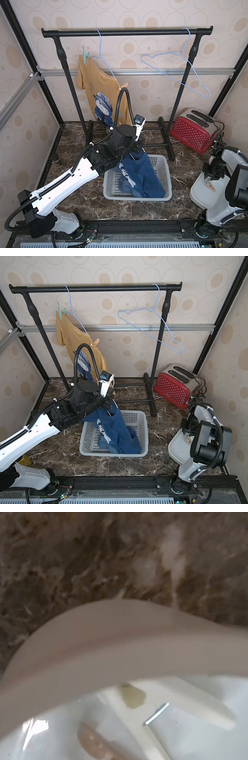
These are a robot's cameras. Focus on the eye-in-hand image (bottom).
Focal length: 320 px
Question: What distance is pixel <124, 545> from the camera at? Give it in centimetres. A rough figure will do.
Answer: 10 centimetres

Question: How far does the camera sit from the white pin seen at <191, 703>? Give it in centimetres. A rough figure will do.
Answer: 11 centimetres

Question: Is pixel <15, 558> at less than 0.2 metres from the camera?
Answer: yep

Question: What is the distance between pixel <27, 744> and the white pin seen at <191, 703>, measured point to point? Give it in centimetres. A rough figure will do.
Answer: 6 centimetres

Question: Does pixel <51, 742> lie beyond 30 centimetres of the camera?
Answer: nope

